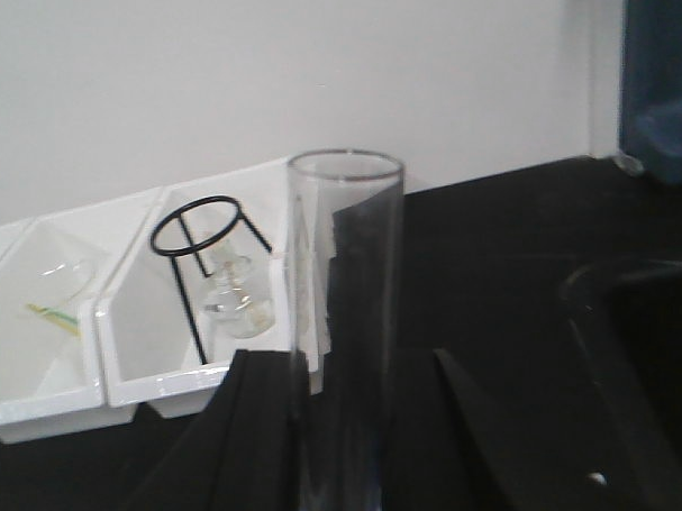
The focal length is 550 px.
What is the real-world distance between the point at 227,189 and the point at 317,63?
15.7 cm

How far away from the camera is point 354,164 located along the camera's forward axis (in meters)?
0.09

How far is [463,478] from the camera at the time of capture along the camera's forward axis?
0.08 meters

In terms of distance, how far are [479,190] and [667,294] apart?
22.7cm

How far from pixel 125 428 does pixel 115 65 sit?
1.173 ft

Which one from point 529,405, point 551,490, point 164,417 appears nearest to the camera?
point 551,490

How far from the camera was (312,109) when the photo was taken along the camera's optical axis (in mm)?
593

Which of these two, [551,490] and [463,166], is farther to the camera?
[463,166]

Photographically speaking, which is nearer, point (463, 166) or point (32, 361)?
point (32, 361)

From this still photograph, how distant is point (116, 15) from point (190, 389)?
371mm

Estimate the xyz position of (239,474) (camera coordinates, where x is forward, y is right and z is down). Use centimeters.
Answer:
(7.7, -1.4, 3.0)

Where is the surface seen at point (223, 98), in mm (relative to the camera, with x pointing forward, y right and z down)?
(589, -125, -167)

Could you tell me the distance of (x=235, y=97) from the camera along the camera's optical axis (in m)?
0.59

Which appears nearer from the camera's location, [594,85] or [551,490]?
[551,490]

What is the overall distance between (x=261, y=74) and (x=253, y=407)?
529 mm

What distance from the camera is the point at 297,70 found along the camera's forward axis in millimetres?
567

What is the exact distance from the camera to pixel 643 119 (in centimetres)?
53.9

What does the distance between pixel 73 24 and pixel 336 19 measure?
0.849 ft

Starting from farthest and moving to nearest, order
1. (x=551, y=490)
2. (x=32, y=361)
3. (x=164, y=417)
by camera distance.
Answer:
(x=32, y=361)
(x=164, y=417)
(x=551, y=490)

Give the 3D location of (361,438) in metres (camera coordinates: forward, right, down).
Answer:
(0.090, 0.003, 0.029)

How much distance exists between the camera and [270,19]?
0.54 m

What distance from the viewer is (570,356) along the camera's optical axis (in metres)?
0.41

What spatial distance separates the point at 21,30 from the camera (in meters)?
0.56
